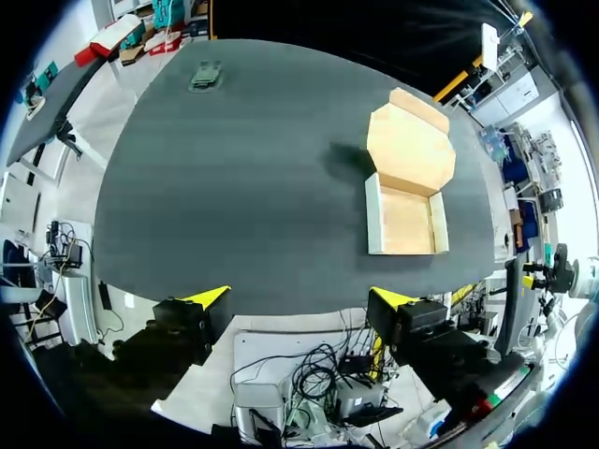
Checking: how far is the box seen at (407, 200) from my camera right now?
about 38.3 centimeters
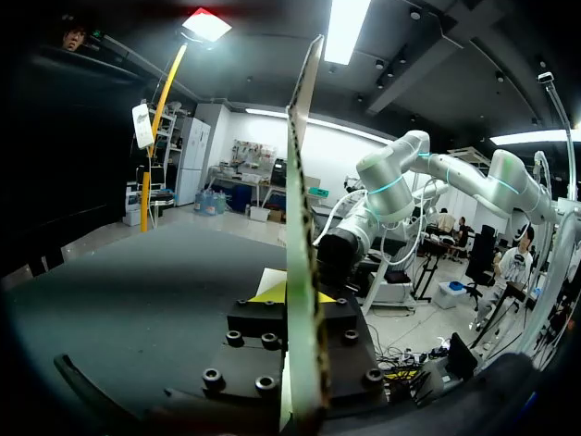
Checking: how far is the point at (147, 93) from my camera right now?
about 288.6 centimeters
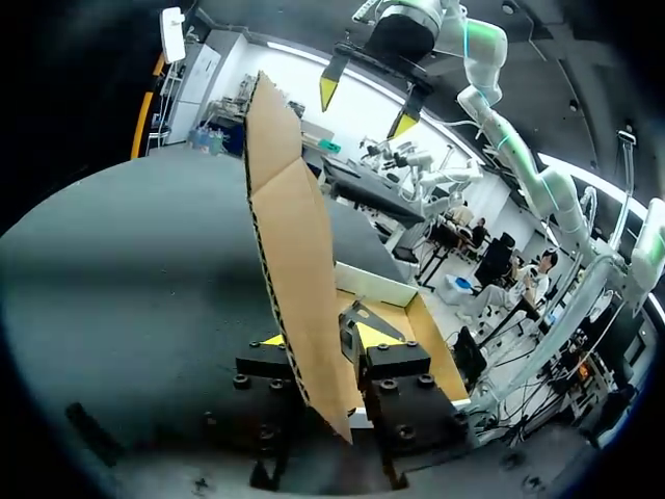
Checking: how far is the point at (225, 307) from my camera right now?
about 19.2 centimeters
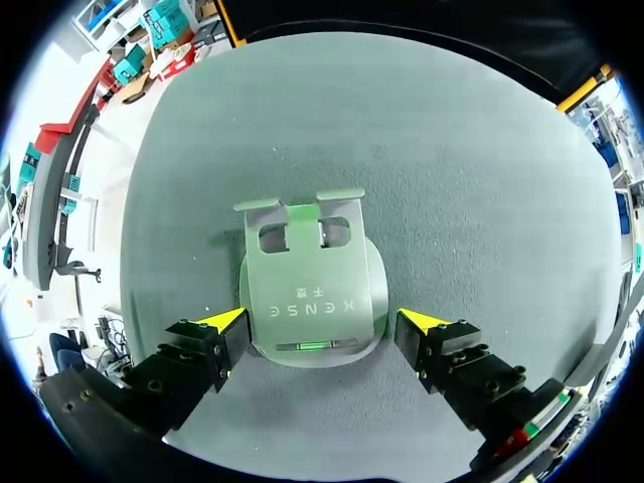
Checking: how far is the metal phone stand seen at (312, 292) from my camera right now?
about 9.6 centimeters
